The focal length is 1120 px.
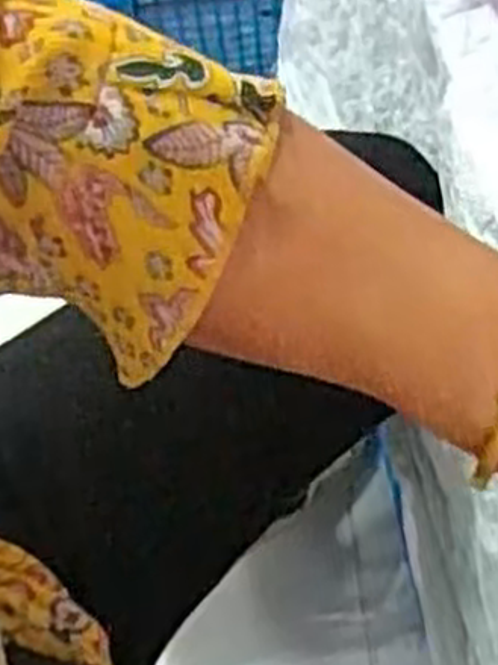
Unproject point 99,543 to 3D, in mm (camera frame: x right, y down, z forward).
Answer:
(-74, 105, 586)

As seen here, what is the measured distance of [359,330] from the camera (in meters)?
0.307

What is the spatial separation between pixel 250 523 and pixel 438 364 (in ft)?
1.000

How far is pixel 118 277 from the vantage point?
31.8 centimetres

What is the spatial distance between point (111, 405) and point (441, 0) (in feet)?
0.812

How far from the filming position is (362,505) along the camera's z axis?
928 mm

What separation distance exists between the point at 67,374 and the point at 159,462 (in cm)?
6.5

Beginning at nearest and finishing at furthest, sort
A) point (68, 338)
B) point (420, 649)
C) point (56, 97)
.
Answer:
point (56, 97) < point (68, 338) < point (420, 649)

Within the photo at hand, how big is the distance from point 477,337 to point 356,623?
2.072 feet

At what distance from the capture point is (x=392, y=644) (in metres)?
0.881

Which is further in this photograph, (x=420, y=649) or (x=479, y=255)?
(x=420, y=649)

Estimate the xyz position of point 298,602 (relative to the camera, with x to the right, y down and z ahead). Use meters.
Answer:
(0.040, 0.209, 0.900)

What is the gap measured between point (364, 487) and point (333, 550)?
0.189 feet

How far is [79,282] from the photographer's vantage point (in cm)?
32.2

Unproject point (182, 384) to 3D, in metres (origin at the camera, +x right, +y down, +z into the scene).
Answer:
(-0.032, 0.024, 0.555)

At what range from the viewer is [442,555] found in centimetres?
67.9

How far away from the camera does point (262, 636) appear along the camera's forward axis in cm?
89.3

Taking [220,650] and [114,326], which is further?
[220,650]

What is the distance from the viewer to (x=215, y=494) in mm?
585

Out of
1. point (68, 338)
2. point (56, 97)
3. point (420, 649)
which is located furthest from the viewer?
point (420, 649)

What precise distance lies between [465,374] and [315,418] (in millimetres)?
265

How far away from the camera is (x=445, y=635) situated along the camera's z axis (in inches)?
26.53
